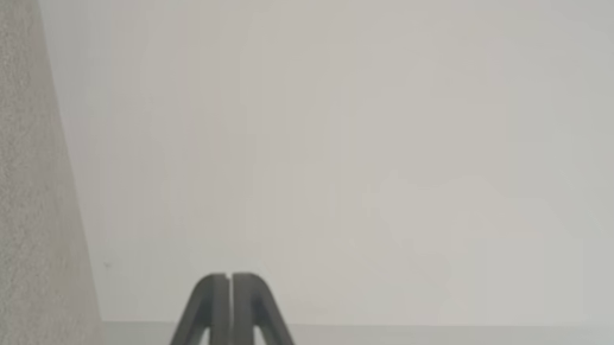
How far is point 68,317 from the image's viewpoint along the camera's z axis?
1.214ft

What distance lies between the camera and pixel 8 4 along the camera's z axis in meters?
0.288

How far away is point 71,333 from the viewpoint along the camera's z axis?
381 millimetres

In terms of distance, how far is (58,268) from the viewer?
0.356 meters

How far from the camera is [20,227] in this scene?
0.958 feet
